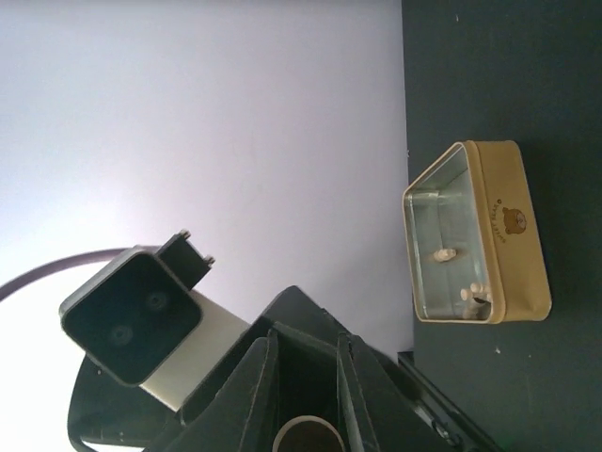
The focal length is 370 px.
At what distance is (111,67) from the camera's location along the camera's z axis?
0.691 m

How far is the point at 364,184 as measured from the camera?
73.0 cm

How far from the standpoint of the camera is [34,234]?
0.678 metres

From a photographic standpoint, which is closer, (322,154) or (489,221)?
(489,221)

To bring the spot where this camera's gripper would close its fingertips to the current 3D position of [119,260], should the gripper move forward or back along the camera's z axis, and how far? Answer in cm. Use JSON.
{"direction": "forward", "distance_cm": 5.7}

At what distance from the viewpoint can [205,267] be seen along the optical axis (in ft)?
0.554

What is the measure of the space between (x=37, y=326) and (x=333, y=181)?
614 millimetres

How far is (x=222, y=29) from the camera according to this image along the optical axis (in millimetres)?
708

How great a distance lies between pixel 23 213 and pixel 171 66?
38.9 cm

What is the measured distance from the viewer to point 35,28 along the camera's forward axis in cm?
67.9

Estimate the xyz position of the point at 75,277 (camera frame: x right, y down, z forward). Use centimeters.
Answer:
(-40.8, 9.2, 67.2)

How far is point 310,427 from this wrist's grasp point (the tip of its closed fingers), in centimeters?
1.7

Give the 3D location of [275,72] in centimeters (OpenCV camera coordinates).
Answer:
(-4.3, -30.1, 71.7)

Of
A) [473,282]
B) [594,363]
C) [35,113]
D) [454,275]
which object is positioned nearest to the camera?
[594,363]

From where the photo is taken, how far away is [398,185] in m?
0.734

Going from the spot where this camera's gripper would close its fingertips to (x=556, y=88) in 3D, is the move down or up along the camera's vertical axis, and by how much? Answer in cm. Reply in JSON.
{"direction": "up", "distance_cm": 15.2}

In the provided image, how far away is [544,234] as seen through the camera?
1.096 ft

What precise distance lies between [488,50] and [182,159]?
530 millimetres

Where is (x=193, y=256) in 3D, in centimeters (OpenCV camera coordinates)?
(-4.7, 1.3, 16.6)

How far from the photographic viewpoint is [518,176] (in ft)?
1.134

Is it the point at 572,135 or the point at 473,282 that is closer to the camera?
the point at 572,135

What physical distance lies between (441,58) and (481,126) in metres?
0.152

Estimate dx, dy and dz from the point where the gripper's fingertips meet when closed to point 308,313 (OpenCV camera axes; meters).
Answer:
(0.002, 0.000, 0.049)

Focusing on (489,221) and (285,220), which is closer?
(489,221)

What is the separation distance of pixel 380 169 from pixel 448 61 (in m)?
0.260

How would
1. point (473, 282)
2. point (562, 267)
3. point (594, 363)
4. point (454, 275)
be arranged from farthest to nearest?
point (454, 275), point (473, 282), point (562, 267), point (594, 363)

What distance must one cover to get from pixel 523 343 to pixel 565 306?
0.242 ft
